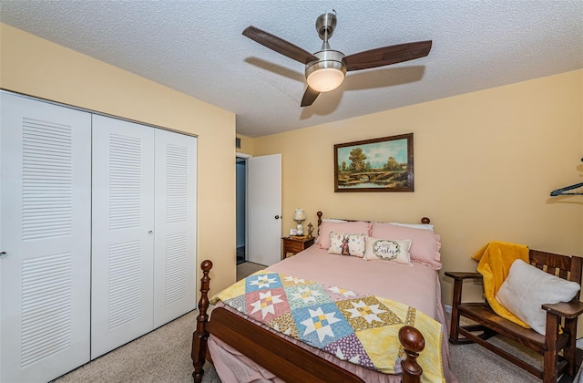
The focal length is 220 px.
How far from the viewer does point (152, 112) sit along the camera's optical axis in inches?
84.7

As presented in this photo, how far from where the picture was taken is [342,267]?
205 cm

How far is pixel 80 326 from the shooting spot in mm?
1733

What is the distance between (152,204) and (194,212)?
464 mm

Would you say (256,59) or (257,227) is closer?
(256,59)

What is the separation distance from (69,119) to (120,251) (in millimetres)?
1149

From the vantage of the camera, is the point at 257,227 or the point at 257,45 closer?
the point at 257,45

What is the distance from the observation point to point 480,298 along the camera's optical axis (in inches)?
92.8

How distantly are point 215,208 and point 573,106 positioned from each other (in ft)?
12.2

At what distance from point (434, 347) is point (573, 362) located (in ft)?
4.63

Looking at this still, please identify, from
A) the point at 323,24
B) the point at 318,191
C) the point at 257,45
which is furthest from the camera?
the point at 318,191

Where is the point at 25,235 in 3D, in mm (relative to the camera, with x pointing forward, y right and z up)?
(1495, -1835, -304)

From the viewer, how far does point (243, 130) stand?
12.4 feet

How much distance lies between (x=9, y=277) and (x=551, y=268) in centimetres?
402

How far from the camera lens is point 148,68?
192 centimetres

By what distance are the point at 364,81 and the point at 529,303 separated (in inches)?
87.8

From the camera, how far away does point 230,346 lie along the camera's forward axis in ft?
4.58

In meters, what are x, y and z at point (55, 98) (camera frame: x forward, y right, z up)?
(1.60, -1.75, 0.69)

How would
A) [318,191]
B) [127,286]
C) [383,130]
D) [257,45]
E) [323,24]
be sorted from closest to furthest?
[323,24]
[257,45]
[127,286]
[383,130]
[318,191]

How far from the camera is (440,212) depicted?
2559 millimetres

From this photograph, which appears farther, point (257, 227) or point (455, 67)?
point (257, 227)

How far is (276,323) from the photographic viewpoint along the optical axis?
1.25m

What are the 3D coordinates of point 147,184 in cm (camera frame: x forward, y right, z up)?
(213, -141, 7)
